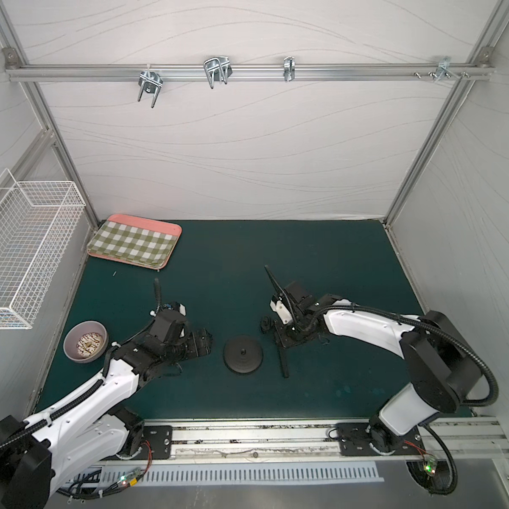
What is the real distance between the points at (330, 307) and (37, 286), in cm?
60.1
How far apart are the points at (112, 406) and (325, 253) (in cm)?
85.8
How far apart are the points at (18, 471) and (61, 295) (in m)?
0.727
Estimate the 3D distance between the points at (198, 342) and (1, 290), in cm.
44.7
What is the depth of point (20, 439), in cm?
41.0
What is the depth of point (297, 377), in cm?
85.8
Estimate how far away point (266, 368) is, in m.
0.871
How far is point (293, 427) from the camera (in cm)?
79.0
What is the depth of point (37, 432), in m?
0.430
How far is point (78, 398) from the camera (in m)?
0.481
